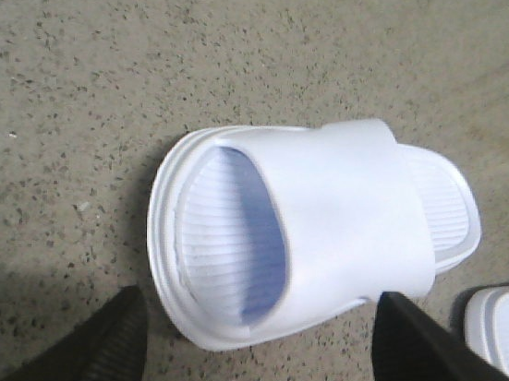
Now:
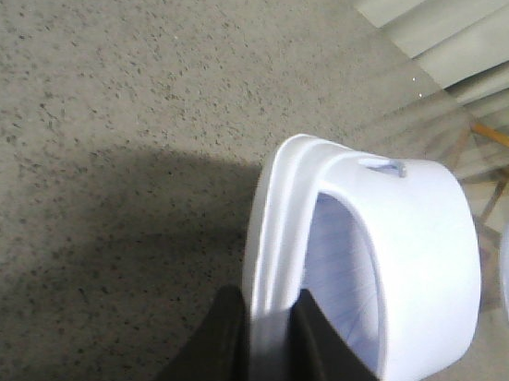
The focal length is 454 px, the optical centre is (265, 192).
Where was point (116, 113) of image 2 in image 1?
[125, 36]
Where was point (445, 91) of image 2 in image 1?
out of view
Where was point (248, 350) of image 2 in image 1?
moved
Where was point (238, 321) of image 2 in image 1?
on the gripper
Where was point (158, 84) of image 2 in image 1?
[177, 9]
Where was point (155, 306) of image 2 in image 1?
hidden
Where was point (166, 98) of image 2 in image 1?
[186, 24]
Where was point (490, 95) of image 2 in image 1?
out of view
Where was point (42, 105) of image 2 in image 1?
[40, 24]
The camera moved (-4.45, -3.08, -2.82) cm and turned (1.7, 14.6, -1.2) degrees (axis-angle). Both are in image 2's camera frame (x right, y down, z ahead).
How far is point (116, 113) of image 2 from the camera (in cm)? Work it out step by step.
In image 1: (125, 36)
Lens distortion: small
Corrected for the turn = (125, 36) rotated by (-1.7, -14.6, 1.2) degrees = (-10, 29)
Shift in x = -10 - 116 = -126 px
Pixels from centre = -10 - 265 = -275 px
Depth = (focal length * move right - pixels from centre * move ahead) / shift = (454 * (-4.45) - (-275) * (-2.82)) / (-126) = (-2020.3 - 775.5) / (-126) = -2795.8 / (-126) = 22.2 cm
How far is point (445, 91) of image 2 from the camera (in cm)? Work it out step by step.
In image 1: out of view, so can't triangulate
Estimated depth ~ 86.8 cm
